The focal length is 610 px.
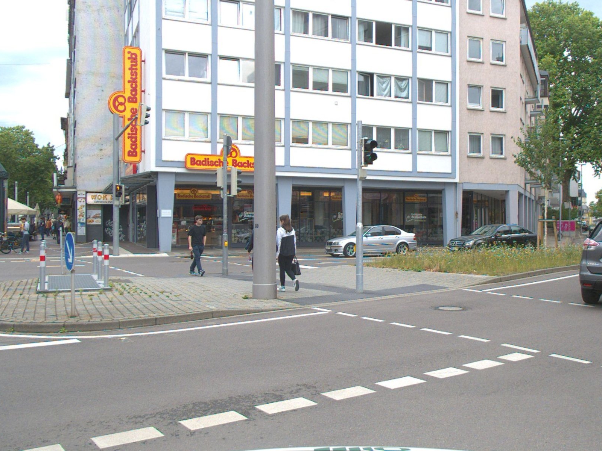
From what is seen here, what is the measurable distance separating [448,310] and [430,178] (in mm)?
25203

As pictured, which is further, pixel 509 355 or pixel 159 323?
pixel 159 323

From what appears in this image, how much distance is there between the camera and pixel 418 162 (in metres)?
34.9

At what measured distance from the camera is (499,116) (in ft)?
123

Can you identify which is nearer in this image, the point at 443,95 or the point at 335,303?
the point at 335,303

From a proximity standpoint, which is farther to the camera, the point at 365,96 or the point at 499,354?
the point at 365,96

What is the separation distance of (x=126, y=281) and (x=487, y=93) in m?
28.0

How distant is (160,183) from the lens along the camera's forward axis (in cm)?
3007

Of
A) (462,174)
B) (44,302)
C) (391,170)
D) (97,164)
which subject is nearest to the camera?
(44,302)

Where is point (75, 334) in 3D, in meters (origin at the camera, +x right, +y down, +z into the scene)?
(-3.20, 1.48, 8.81)

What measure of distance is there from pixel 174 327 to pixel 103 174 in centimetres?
3542

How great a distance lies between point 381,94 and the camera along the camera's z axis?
34.3 m

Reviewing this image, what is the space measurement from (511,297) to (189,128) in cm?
2144

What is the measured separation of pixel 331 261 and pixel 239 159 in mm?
9012

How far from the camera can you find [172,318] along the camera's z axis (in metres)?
9.86

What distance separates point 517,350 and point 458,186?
1176 inches

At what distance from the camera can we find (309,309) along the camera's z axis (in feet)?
36.5

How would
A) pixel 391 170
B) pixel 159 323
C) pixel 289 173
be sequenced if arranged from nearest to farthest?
pixel 159 323 → pixel 289 173 → pixel 391 170

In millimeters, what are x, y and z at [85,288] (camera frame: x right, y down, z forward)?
(-4683, 1319, 13490)

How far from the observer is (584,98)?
71.9 m

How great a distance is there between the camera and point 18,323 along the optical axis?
30.6 ft

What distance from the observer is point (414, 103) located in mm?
34822

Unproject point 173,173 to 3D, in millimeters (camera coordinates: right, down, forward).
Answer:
(-6268, -2437, 30214)
